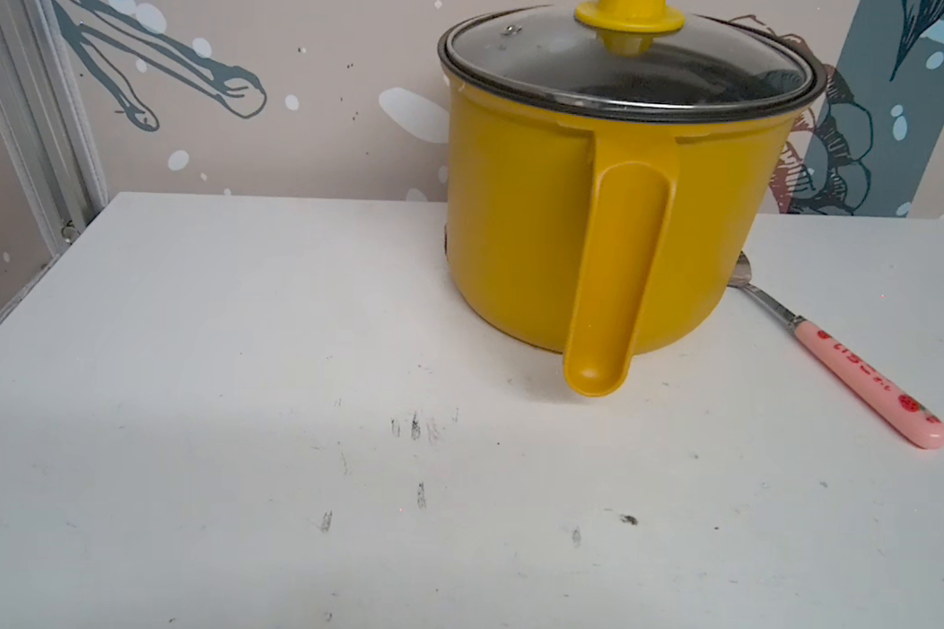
Question: Does a 330 millimetres opening suffice to grasp the yellow pot across its width?
Answer: yes

Question: Where along the depth axis is the pink-handled spoon, counting from the camera in mm?
Answer: about 291 millimetres

